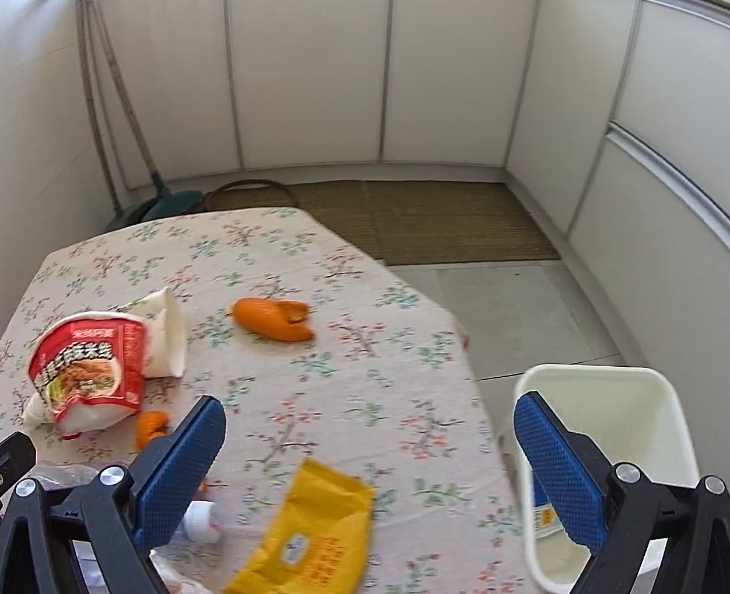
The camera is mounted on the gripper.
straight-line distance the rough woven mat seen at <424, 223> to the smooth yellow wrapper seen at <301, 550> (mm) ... 851
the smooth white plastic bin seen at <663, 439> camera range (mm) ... 285
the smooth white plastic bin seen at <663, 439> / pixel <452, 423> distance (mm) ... 279
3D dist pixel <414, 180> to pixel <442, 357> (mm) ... 864
